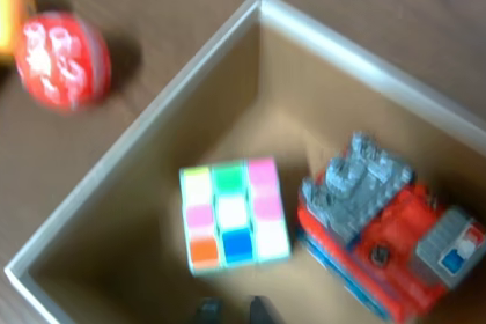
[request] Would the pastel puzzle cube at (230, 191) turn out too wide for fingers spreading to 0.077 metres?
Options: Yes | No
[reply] No
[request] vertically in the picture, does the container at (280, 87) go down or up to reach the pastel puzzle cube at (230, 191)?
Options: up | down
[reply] down
